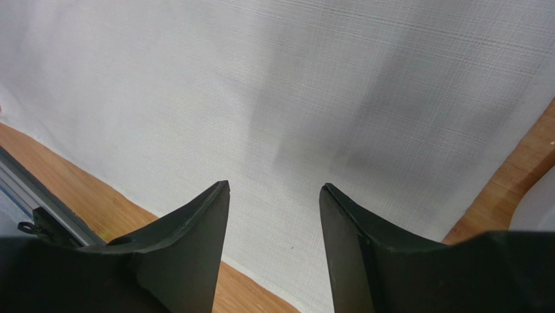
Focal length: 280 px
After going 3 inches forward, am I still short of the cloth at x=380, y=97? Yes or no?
no
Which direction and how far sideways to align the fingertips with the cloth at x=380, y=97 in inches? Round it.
2 inches to the right.
